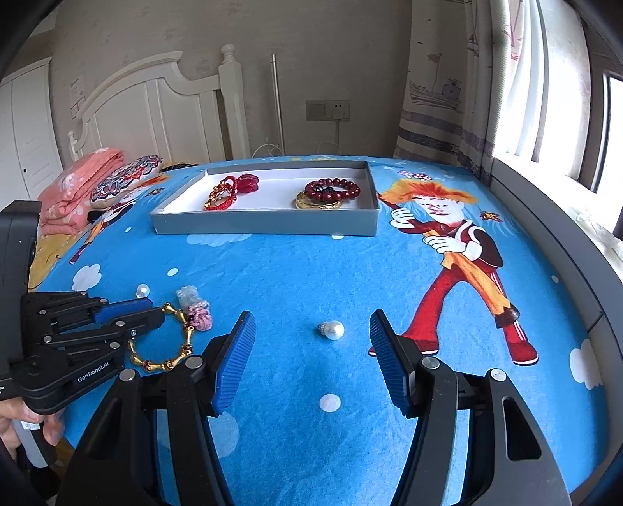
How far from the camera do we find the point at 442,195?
332mm

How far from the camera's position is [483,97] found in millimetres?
294

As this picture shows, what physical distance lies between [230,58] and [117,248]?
35.07 inches

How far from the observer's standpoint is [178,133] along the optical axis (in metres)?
0.916

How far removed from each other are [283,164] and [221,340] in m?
0.348

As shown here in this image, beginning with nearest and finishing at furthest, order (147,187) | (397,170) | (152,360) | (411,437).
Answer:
(411,437) → (152,360) → (397,170) → (147,187)

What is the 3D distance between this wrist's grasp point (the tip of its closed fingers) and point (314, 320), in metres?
0.049

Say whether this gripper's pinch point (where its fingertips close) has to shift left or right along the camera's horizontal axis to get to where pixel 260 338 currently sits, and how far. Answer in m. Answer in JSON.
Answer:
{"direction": "left", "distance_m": 0.039}

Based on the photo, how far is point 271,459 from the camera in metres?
0.099

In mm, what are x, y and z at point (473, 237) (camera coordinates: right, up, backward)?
(194, 25, -244)

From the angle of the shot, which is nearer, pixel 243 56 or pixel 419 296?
pixel 419 296

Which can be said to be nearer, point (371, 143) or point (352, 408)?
point (352, 408)

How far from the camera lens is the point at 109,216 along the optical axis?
0.364m

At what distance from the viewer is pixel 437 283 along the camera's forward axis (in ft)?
0.640

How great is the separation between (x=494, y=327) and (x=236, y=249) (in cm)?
26.1

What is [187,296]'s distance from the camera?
0.184m

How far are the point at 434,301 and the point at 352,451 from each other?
0.439ft

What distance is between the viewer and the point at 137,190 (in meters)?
0.441

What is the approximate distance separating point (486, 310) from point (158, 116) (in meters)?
1.372

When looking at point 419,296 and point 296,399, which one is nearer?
point 296,399

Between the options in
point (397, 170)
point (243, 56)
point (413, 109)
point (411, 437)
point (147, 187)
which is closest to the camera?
point (411, 437)

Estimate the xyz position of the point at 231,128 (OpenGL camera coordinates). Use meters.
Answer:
(-0.345, 0.544, -0.867)

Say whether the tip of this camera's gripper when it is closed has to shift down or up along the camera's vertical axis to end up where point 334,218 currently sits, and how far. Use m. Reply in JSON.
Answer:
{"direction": "up", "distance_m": 0.076}

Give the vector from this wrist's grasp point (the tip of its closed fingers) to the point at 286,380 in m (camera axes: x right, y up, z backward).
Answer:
(-0.018, -0.044, -0.011)

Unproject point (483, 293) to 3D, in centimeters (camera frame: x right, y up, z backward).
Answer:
(15.7, -3.3, -18.0)

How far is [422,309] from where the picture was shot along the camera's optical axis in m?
0.175

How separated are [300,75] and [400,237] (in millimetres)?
879
